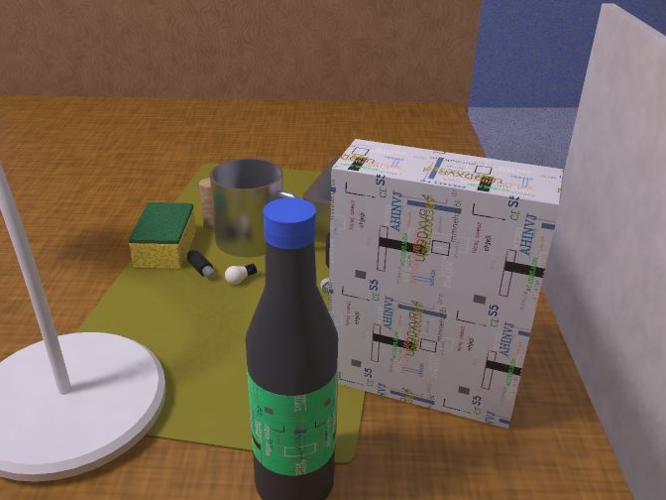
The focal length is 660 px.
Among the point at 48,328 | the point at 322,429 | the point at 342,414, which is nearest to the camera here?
the point at 322,429

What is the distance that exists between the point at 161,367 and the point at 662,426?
2.248 ft

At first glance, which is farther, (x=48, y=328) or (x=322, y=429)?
(x=48, y=328)

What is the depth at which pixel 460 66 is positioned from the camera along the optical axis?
3.867ft

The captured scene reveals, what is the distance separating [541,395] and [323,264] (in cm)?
27.7

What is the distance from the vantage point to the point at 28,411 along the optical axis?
524 mm

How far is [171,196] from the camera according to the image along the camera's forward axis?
34.82 inches

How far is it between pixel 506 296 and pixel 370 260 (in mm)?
104

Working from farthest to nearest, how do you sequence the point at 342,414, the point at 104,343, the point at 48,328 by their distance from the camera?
1. the point at 104,343
2. the point at 342,414
3. the point at 48,328

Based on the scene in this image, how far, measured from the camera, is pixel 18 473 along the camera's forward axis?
0.479 meters

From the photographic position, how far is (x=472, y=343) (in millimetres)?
513

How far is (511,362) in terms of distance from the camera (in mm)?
510

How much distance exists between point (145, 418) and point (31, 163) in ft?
1.959

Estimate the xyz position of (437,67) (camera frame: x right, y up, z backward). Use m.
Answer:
(0.186, 0.324, -1.180)

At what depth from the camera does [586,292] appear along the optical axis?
1175 mm

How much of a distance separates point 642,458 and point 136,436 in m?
0.752

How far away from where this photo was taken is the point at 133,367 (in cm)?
57.0

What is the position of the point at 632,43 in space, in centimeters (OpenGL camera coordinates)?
(45.5, 31.4, -101.5)

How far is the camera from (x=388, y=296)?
0.517 meters

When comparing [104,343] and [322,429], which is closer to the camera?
[322,429]

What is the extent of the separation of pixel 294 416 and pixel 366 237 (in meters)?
0.147

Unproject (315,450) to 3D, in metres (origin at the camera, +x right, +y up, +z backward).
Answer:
(-0.012, -0.136, -0.445)
